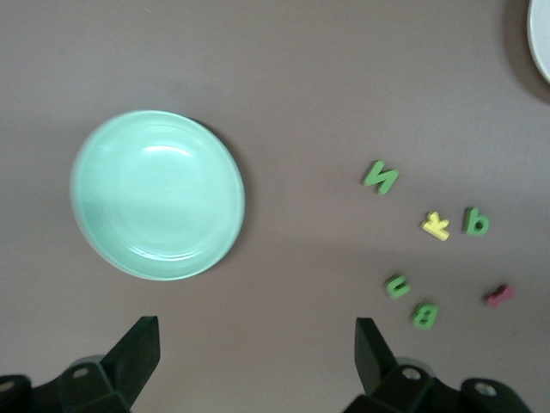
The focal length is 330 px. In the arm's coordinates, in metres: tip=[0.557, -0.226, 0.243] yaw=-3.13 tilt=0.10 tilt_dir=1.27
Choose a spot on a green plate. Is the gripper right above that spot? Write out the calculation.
Green plate: at (157, 193)
Where the gripper would land: (275, 223)
Gap right in the image ≈ -0.142 m
Gap up in the image ≈ 0.042 m
Image right, in the arm's axes = (cos(yaw), sin(yaw)) = (cos(-3.13), sin(-3.13)) = (-1.000, -0.012)
Image up, in the arm's axes = (-sin(yaw), cos(yaw)) = (0.012, -1.000)
Move = gap right · image right + gap up · image up = -0.142 · (-1.000, -0.012) + 0.042 · (0.012, -1.000) = (0.143, -0.040) m
Target = tip + move = (0.557, -0.226) + (0.143, -0.040) = (0.700, -0.266) m
Distance to move = √(0.143² + (-0.040)²) = 0.148 m
Lined up (within 0.02 m)? 0.148 ≥ 0.02, so no
